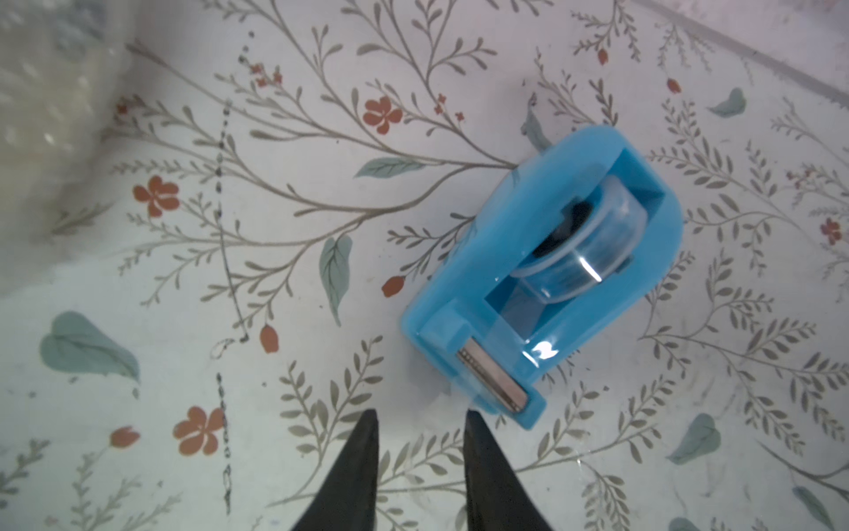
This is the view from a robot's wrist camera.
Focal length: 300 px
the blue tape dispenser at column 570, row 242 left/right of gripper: Right
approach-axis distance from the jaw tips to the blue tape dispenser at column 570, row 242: 1.5 cm
